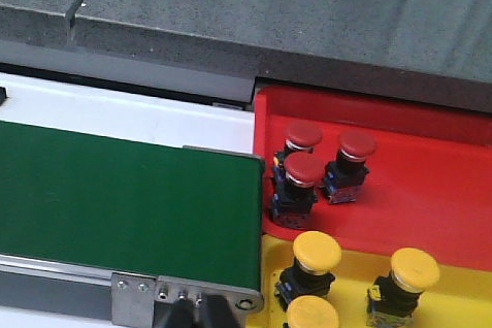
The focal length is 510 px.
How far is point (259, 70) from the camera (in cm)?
59.6
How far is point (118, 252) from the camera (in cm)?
38.5
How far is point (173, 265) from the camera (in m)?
0.382
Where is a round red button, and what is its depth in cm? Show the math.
Pixel: (303, 166)
Opposite edges: (285, 169), (323, 169)
Size in pixels = 323 - 285 = 38 px
True size ≈ 3.4 cm
Distance from the camera = focal length · true size / size in pixels = 510 · 3.4 / 38 = 45.6 cm
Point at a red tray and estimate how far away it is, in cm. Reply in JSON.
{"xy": [445, 192], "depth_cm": 56.9}
